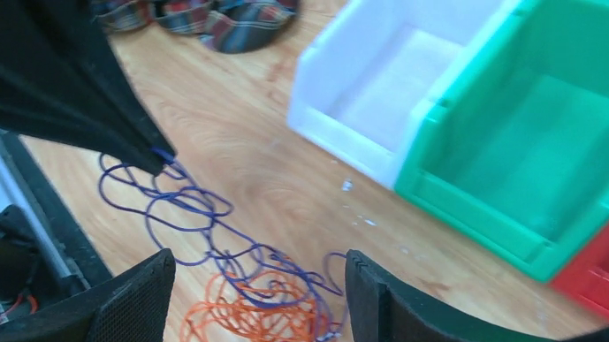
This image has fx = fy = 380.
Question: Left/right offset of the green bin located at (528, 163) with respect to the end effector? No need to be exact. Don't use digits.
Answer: two hundred ten millimetres right

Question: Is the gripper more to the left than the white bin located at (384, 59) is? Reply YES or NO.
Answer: YES

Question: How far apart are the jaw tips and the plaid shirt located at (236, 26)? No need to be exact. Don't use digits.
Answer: three hundred eighty-six millimetres

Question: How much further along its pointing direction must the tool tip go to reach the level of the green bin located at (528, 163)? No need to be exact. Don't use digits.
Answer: one hundred forty-five millimetres

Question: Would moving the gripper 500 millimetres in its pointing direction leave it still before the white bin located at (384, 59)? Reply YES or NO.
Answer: NO

